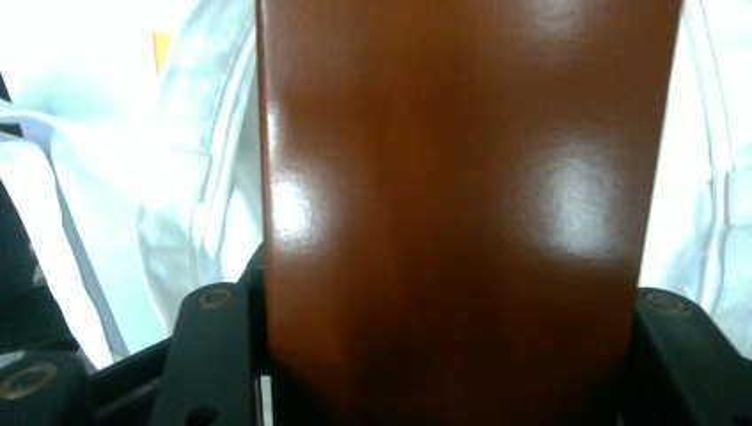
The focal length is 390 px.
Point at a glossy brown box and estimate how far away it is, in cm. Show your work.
Position in the image: (462, 205)
Edges: (265, 213), (648, 213)
Apparent size = 648 - 265 = 383 px
Physical size ≈ 6.1 cm
Distance = focal length * physical size / apparent size = 390 * 6.1 / 383 = 6.2 cm
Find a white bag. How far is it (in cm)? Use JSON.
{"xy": [199, 169], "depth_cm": 17.7}
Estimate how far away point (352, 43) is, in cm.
5.8
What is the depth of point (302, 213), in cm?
6.4
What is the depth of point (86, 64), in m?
0.219
